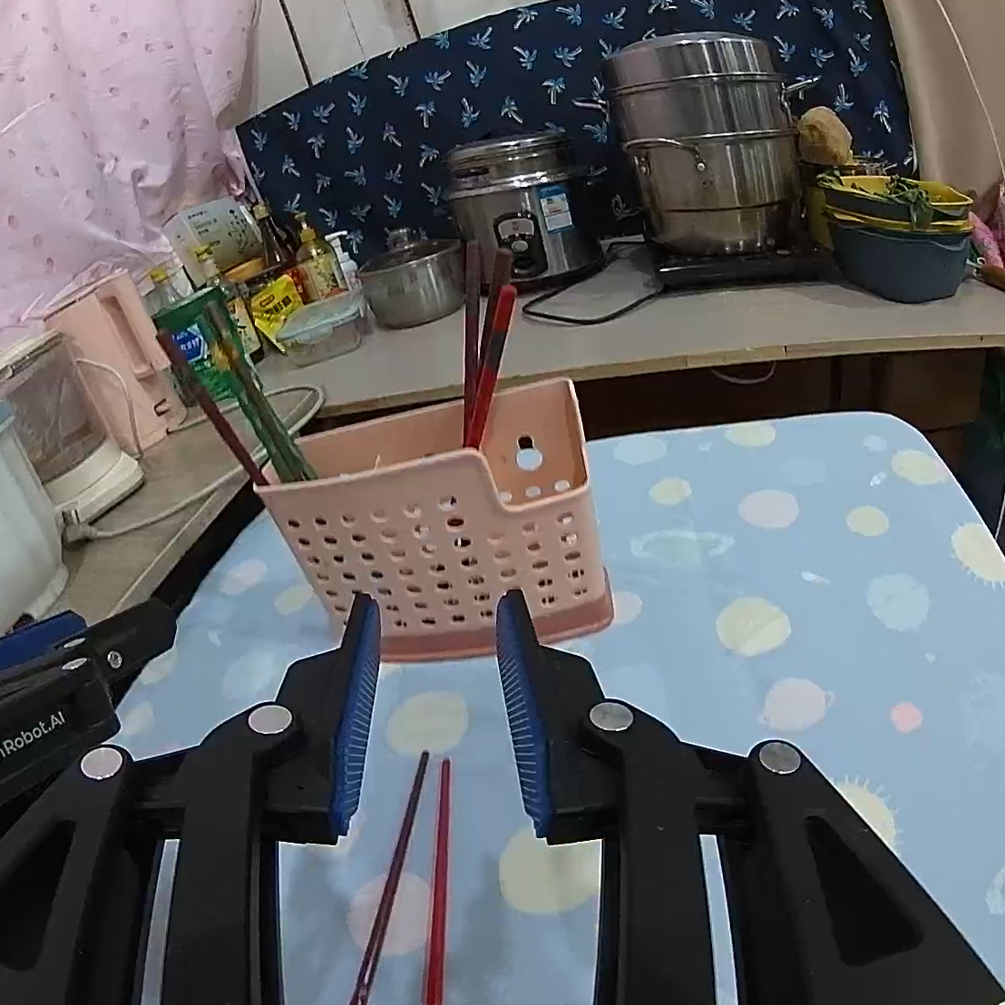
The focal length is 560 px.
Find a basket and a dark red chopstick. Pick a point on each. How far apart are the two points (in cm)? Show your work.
Basket: at (425, 524), depth ≈ 30.0 cm
Dark red chopstick: at (506, 296), depth ≈ 24.7 cm
Difference in the image plane ≈ 11.4 cm
Depth difference = 30.0 − 24.7 = 5.3 cm
Total distance = √(difference in the image plane² + depth difference²) = √(11.4² + 5.3²) = 12.6 cm
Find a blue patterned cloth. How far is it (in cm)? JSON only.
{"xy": [360, 144], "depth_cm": 106.1}
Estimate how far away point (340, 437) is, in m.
0.351
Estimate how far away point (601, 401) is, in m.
0.708
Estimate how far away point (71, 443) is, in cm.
63.0
